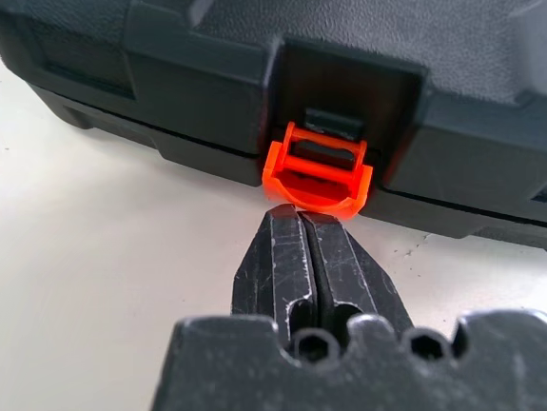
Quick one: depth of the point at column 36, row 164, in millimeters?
141 mm
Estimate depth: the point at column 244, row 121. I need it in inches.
4.0 in
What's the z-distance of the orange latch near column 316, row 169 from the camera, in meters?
0.099 m
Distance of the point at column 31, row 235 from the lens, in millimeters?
128 mm
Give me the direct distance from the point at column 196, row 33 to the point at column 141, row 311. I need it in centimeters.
8.3 cm
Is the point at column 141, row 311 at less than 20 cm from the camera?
Yes
